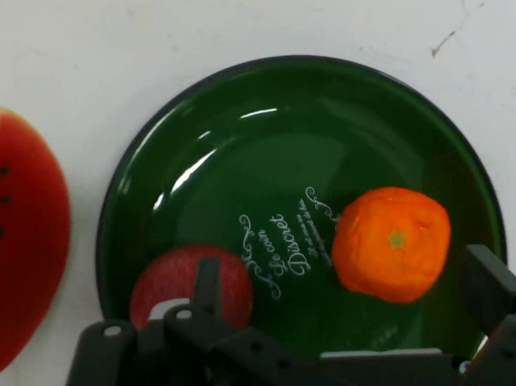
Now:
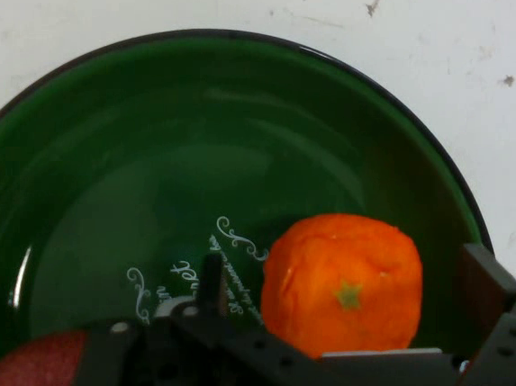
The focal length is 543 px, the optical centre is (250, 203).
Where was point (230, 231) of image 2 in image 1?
[314, 198]
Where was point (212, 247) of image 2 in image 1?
[300, 207]
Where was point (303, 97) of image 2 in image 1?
[378, 109]
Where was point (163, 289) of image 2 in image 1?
[263, 232]
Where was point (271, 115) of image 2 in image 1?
[353, 119]
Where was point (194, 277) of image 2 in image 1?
[286, 226]
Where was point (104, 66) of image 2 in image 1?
[245, 74]
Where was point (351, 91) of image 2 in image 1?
[413, 107]
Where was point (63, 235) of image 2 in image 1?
[199, 187]
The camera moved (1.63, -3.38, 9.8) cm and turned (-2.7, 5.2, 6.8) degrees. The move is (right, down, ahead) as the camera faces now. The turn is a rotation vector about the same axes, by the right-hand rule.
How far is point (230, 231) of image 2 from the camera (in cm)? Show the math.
Match in image 1: (314, 198)
Lens distortion: small
Without the rotation = (314, 198) rotated by (2.7, -5.2, -6.8) degrees = (262, 168)
Disparity in y = 168 - 231 = -63 px
Pixels from centre = 168 - 203 = -35 px
Depth = (focal length * move down - pixels from centre * move ahead) / disparity = (543 * (-3.38) - (-35) * 9.8) / (-63) = (-1835.34 - (-343)) / (-63) = -1492.34 / (-63) = 23.7 cm
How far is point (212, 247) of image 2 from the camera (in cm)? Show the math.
Match in image 1: (300, 207)
Lens distortion: small
Without the rotation = (300, 207) rotated by (2.7, -5.2, -6.8) degrees = (249, 178)
Disparity in y = 178 - 247 = -69 px
Pixels from centre = 178 - 203 = -25 px
Depth = (focal length * move down - pixels from centre * move ahead) / disparity = (543 * (-3.38) - (-25) * 9.8) / (-69) = (-1835.34 - (-245)) / (-69) = -1590.34 / (-69) = 23.0 cm
